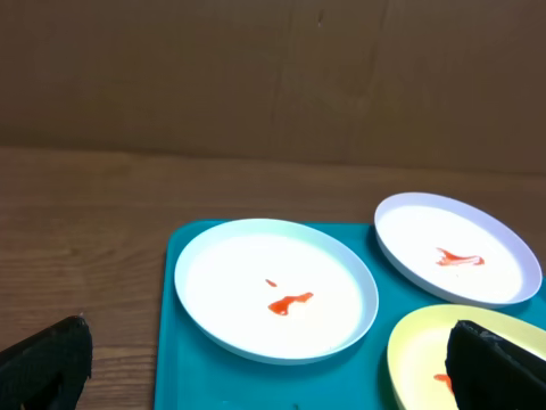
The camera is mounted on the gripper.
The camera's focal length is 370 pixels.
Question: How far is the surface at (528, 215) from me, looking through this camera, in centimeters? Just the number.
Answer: 59.1

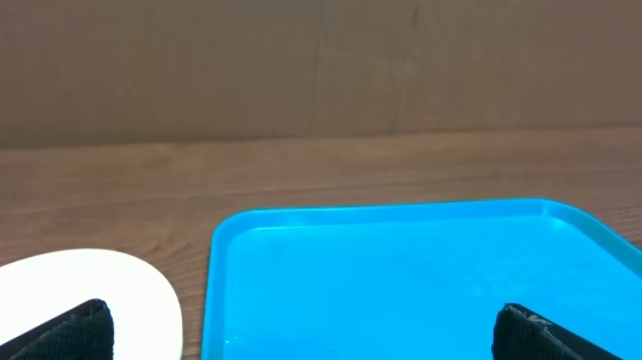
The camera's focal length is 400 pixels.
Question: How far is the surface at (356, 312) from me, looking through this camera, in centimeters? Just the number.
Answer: 32.0

